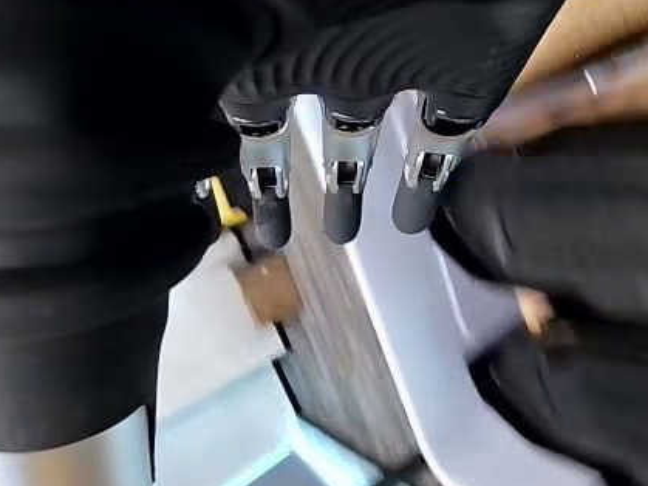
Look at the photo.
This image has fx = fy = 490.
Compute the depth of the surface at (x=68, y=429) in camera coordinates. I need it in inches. Roughly 2.4in
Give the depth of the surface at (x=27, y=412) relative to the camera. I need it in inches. Roughly 2.3in
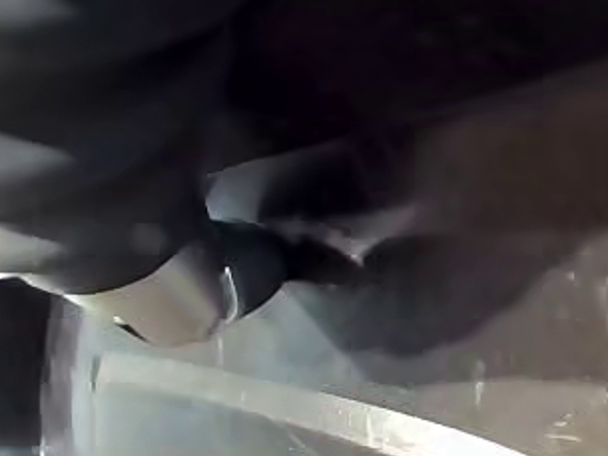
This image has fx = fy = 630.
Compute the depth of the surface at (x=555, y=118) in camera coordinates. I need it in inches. Roughly 3.5in
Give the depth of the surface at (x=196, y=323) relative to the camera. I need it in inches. Roughly 4.5in
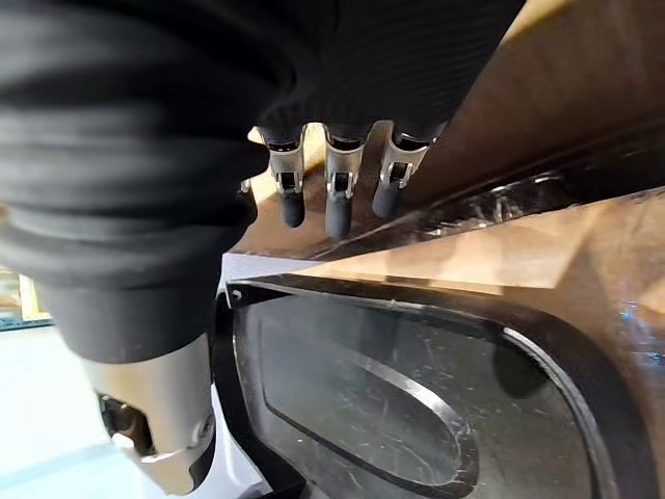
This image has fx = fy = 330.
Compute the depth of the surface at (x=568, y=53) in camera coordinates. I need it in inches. Roughly 3.9in
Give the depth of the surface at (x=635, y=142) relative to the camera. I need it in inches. Roughly 5.1in
